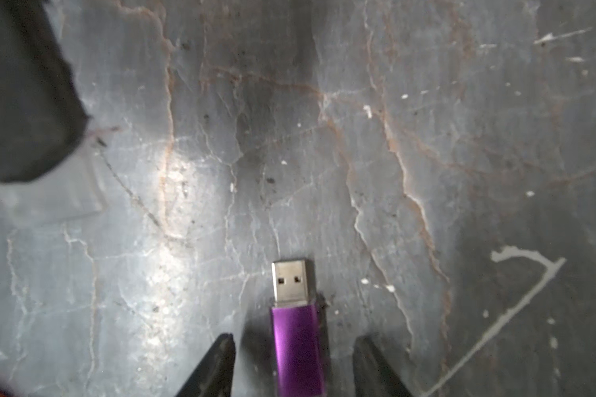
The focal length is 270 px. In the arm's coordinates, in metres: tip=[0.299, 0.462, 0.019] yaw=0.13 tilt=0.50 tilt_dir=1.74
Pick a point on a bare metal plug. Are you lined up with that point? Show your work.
Bare metal plug: pixel (292, 283)
Going straight down, the gripper lands at: (298, 347)
Error right in the picture ≈ -0.002 m
Error up in the picture ≈ 0.021 m
Picture right, in the arm's axes = (cos(yaw), sin(yaw)) = (cos(0.13), sin(0.13)) = (0.992, 0.130)
Picture up, in the arm's axes = (-sin(yaw), cos(yaw)) = (-0.130, 0.992)
Move = error right × picture right + error up × picture up = -0.002 × (0.992, 0.130) + 0.021 × (-0.130, 0.992) = (-0.005, 0.021) m
Goal = tip + move = (0.299, 0.462) + (-0.005, 0.021) = (0.294, 0.483) m
Distance to move = √((-0.005)² + 0.021²) = 0.022 m
Lined up (within 0.02 m)? 0.022 ≥ 0.02, so no
